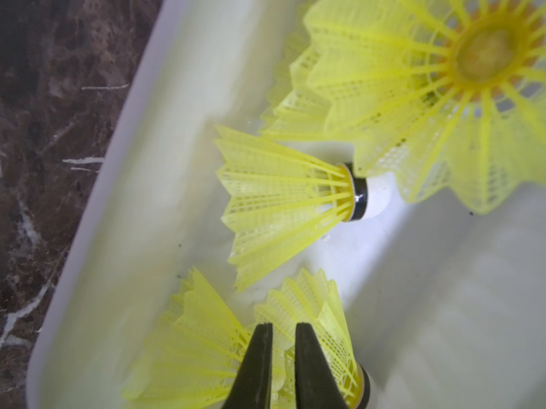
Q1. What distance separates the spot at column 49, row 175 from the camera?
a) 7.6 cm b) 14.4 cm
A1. b

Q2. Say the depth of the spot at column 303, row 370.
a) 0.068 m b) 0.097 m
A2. a

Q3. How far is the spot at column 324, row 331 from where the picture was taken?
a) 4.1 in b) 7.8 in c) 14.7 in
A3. a

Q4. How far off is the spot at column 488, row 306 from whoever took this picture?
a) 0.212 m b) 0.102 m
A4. b

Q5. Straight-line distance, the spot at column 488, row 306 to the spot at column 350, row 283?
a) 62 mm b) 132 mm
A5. a

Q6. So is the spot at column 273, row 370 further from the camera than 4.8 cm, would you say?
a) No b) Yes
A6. b

